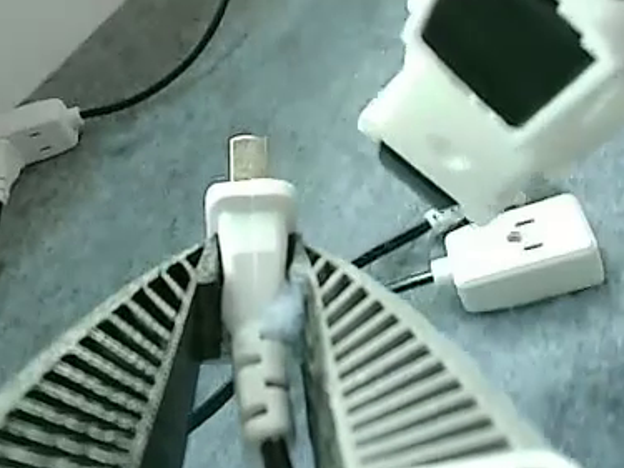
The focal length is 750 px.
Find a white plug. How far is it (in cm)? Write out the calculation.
Location: (534, 252)
Endpoints: (437, 280), (593, 235)
Apparent span = sqrt((593 - 437)^2 + (280 - 235)^2) = 162 px
True span: about 5.6 cm
Distance = focal length * true span / apparent span = 750 * 5.6 / 162 = 25.9 cm
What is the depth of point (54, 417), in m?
0.089
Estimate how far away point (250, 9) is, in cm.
47.3
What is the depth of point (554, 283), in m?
0.266
